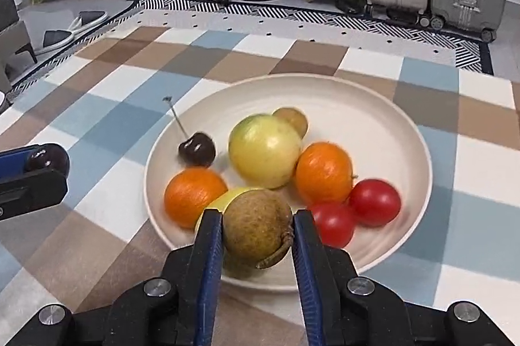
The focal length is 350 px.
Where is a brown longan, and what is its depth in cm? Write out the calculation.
Location: (257, 227)
Opposite edges: (254, 188), (258, 269)
Span in the image = sqrt((258 - 254)**2 + (269 - 188)**2) = 81 px
True span ~ 3.0 cm
Distance = focal length * true span / span in the image = 350 * 3.0 / 81 = 13.0 cm
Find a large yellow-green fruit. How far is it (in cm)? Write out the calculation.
Location: (264, 149)
Opposite edges: (228, 145), (299, 155)
Span in the image = sqrt((299 - 228)**2 + (155 - 145)**2) = 72 px
True span ~ 5.1 cm
Distance = focal length * true span / span in the image = 350 * 5.1 / 72 = 24.8 cm
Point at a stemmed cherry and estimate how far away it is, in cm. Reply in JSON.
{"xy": [195, 149], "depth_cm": 27.7}
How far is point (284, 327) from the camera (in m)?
0.19
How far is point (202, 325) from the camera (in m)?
0.07
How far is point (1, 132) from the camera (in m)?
0.38
